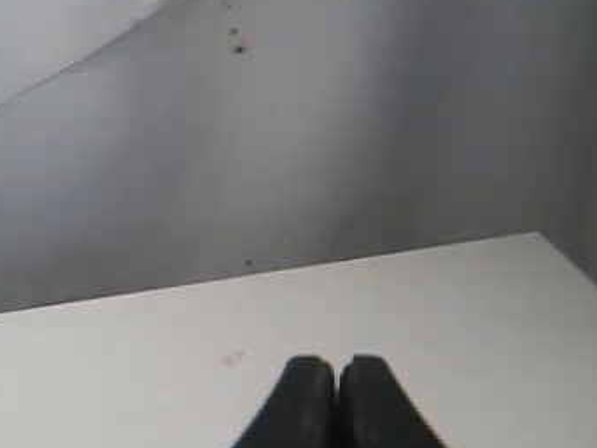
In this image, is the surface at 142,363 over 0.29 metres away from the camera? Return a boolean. True
